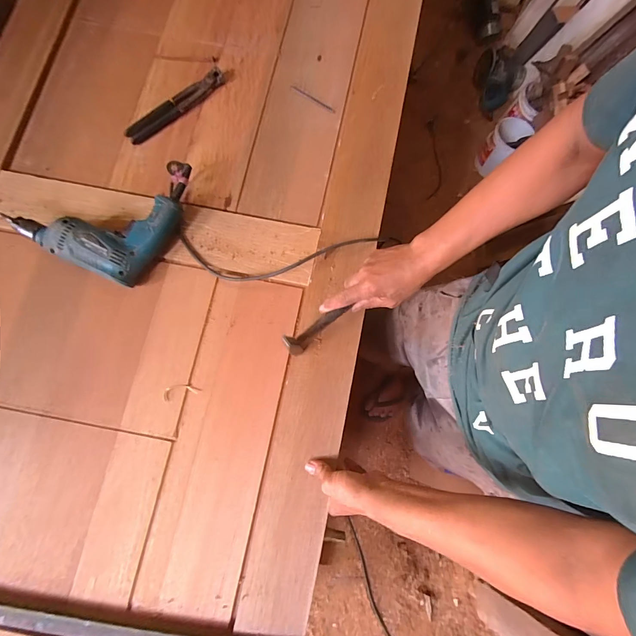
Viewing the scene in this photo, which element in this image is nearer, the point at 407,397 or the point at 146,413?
the point at 146,413

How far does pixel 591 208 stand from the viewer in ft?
0.80

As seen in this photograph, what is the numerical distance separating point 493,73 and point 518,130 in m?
0.41

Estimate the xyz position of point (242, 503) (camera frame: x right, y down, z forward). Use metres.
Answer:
(-0.116, 0.292, 0.550)

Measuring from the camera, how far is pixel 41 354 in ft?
2.03

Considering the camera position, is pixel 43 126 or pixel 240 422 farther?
pixel 43 126

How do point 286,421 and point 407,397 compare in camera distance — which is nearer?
point 286,421

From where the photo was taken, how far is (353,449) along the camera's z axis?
1290 millimetres

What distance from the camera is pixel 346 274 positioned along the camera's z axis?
611 mm

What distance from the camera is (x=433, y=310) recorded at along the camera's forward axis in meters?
0.61

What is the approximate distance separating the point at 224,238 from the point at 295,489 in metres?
0.44

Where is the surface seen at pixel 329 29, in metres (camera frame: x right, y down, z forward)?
(0.028, -0.625, 0.749)

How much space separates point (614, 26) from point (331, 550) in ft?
6.51

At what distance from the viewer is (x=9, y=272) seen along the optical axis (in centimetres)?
65.6

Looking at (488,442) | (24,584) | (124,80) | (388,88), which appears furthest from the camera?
(124,80)

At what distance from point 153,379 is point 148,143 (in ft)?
1.47

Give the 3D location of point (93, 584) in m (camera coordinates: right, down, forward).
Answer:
(-0.335, 0.401, 0.540)

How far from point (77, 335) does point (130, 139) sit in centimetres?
38.1

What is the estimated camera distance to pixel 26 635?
1.720 ft

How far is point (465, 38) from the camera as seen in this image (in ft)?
5.52

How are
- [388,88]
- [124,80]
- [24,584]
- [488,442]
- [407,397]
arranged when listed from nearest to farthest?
[488,442], [24,584], [388,88], [124,80], [407,397]

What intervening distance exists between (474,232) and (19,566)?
83.3 centimetres

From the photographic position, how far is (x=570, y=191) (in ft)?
1.30
